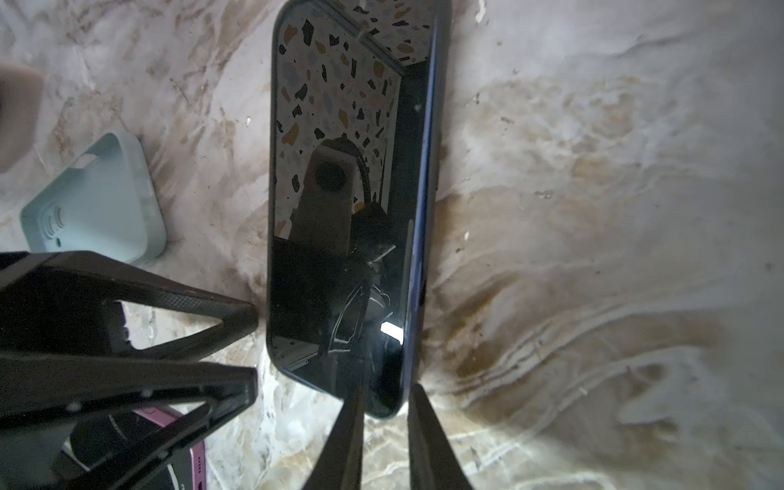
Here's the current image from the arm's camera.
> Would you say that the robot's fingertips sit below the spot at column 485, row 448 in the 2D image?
No.
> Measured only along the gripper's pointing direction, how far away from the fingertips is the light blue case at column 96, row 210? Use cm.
About 12.2 cm along the axis.
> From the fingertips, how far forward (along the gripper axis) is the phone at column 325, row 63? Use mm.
Approximately 59 mm.
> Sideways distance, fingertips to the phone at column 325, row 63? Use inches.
Roughly 0.9 in left for the phone at column 325, row 63.
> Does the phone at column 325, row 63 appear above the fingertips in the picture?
Yes.
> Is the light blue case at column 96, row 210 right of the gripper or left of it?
Going by the photo, left.
